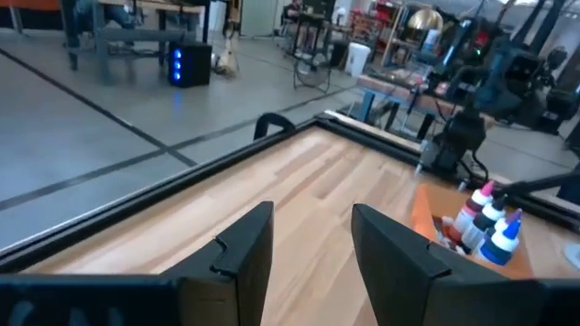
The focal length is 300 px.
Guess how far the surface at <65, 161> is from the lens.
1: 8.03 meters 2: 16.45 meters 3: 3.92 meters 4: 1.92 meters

4: 1.92 meters

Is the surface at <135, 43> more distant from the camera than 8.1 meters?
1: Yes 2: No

2: No

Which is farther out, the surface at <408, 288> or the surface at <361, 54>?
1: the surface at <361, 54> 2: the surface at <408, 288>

1: the surface at <361, 54>

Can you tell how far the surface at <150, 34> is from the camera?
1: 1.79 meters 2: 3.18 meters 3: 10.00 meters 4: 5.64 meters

2: 3.18 meters

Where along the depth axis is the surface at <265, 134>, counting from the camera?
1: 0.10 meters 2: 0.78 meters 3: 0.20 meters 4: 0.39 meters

2: 0.78 meters

